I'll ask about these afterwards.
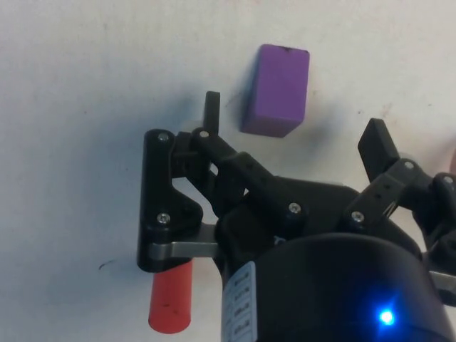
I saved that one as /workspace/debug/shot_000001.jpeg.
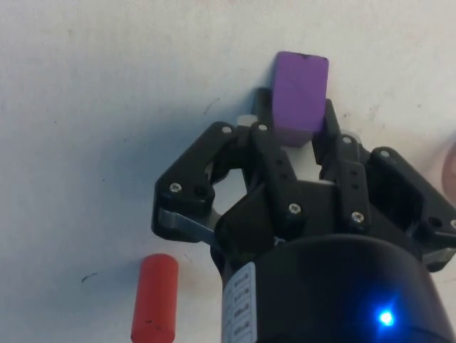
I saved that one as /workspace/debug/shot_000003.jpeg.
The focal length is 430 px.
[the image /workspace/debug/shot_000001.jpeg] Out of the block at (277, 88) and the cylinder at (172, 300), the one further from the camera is the cylinder.
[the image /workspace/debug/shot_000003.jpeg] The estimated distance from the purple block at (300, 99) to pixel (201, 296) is 7.6 inches.
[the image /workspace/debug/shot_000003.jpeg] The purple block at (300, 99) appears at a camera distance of 9.4 inches.
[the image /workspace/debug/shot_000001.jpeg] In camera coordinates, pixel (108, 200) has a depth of 12.0 inches.
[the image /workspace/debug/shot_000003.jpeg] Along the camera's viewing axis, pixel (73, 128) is 10.0 inches out.
